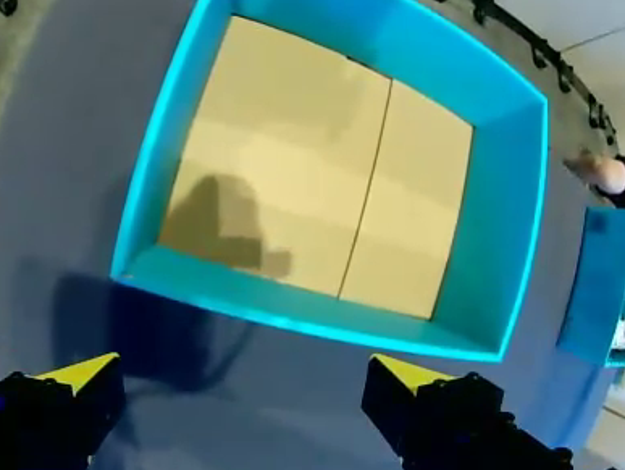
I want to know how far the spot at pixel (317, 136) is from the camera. Depth: 371 mm.
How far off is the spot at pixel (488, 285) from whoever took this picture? That's 358 mm.
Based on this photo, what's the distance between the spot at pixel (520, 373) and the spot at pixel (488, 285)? ~341 mm
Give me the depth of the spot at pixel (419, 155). Maybe 412 mm.
